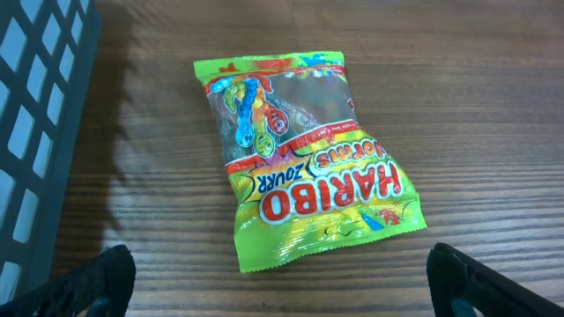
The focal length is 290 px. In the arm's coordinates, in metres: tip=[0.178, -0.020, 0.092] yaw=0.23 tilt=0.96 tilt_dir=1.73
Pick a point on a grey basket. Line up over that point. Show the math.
Grey basket: at (35, 133)
Spot straight below the gripper: (264, 286)
Offset right in the image ~ -0.142 m
Offset up in the image ~ 0.076 m
Image right, in the arm's axes = (cos(yaw), sin(yaw)) = (cos(0.23), sin(0.23)) = (0.974, 0.228)
Image up, in the arm's axes = (-sin(yaw), cos(yaw)) = (-0.228, 0.974)
Move = offset right * image right + offset up * image up = -0.142 * (0.974, 0.228) + 0.076 * (-0.228, 0.974) = (-0.156, 0.042) m
New position = tip + move = (0.178, -0.020) + (-0.156, 0.042) = (0.022, 0.022) m
Distance to move = sqrt((-0.156)**2 + 0.042**2) = 0.162 m
Already lined up (within 0.02 m)? 0.162 >= 0.02, so no
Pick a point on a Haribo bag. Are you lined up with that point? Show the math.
Haribo bag: at (304, 158)
Spot straight below the gripper: (264, 286)
Offset right in the image ~ 0.023 m
Offset up in the image ~ 0.081 m
Image right, in the arm's axes = (cos(yaw), sin(yaw)) = (cos(0.23), sin(0.23)) = (0.974, 0.228)
Image up, in the arm's axes = (-sin(yaw), cos(yaw)) = (-0.228, 0.974)
Move = offset right * image right + offset up * image up = 0.023 * (0.974, 0.228) + 0.081 * (-0.228, 0.974) = (0.004, 0.084) m
New position = tip + move = (0.178, -0.020) + (0.004, 0.084) = (0.182, 0.064) m
Distance to move = sqrt(0.004**2 + 0.084**2) = 0.084 m
Lined up (within 0.02 m)? 0.084 >= 0.02, so no
